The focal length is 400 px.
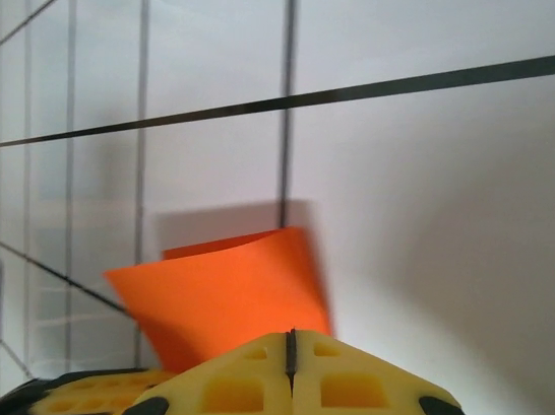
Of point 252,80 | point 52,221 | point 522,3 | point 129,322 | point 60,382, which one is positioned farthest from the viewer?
point 52,221

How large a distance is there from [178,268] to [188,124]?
64 millimetres

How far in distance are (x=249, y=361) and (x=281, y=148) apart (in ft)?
0.255

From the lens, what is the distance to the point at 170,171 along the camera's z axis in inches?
7.25

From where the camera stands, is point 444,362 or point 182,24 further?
point 182,24

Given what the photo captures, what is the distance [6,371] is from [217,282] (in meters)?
0.390

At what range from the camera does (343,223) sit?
0.390ft

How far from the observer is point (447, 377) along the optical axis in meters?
0.098

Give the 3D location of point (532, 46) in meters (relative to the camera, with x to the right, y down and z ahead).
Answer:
(0.054, -0.035, 0.084)

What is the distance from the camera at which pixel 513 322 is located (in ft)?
0.287

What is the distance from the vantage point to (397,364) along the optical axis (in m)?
0.107

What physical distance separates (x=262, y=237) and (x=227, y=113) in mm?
58

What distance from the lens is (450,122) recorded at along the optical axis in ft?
0.316

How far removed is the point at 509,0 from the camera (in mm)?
87

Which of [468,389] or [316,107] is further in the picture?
[316,107]

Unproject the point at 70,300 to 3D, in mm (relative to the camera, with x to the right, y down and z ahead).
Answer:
(-141, 64, 275)

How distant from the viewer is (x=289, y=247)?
12.4cm

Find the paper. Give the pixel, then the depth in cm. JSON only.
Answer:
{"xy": [224, 299], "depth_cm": 14.1}
